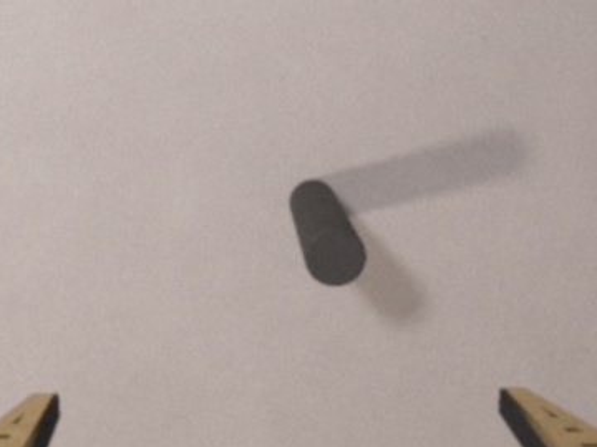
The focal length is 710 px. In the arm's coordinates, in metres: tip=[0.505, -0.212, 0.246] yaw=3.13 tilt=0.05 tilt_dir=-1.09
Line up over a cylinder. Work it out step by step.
Cylinder: pixel (325, 234)
Spot straight below the gripper: (256, 187)
Offset right in the picture ~ 0.021 m
Offset up in the picture ~ 0.001 m
Picture right, in the arm's axes = (cos(yaw), sin(yaw)) = (cos(3.13), sin(3.13)) = (-1.000, 0.012)
Picture up, in the arm's axes = (-sin(yaw), cos(yaw)) = (-0.012, -1.000)
Move = offset right * picture right + offset up * picture up = 0.021 * (-1.000, 0.012) + 0.001 * (-0.012, -1.000) = (-0.021, -0.001) m
Goal = tip + move = (0.505, -0.212) + (-0.021, -0.001) = (0.484, -0.213) m
Length of the move = sqrt((-0.021)**2 + (-0.001)**2) = 0.021 m
Lined up before moving (within 0.02 m)? 0.021 >= 0.02, so no
